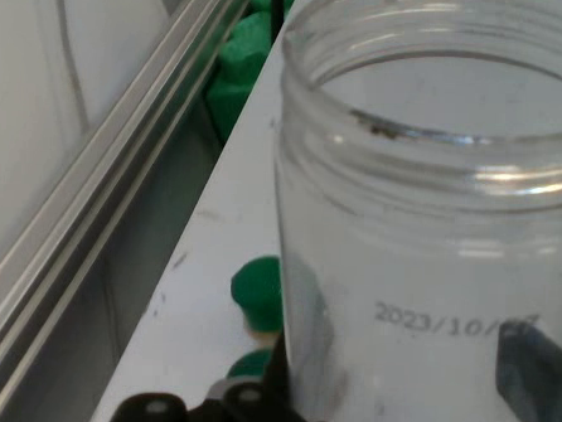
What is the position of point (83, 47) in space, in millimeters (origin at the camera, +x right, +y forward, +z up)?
(-222, 861, 185)

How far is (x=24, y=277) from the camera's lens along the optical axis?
64.7 cm

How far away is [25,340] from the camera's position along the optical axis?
0.632 m

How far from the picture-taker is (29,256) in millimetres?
670

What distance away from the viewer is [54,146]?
80.6 centimetres

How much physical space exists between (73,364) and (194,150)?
40.8cm

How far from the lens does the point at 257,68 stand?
38.98 inches

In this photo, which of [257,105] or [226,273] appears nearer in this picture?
[226,273]

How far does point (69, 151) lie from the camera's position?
0.818 m

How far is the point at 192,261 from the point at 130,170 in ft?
0.790

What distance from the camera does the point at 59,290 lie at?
0.683m

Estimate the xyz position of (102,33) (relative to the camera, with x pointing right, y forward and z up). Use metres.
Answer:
(-0.209, 0.899, 0.209)

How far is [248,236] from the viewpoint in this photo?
23.33 inches

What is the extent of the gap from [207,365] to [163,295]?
0.284ft

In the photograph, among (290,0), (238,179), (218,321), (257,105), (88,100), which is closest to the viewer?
(218,321)

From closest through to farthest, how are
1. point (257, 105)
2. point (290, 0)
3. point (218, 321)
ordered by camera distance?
point (218, 321) → point (257, 105) → point (290, 0)

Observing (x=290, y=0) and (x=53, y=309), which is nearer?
(x=53, y=309)

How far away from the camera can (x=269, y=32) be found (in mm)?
1008

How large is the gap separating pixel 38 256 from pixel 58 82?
9.27 inches

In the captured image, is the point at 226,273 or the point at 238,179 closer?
the point at 226,273

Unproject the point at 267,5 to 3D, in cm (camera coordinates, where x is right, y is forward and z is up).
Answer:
(-1.8, 106.3, 28.4)

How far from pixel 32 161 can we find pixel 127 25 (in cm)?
26.0

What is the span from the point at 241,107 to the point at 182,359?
56.6 cm
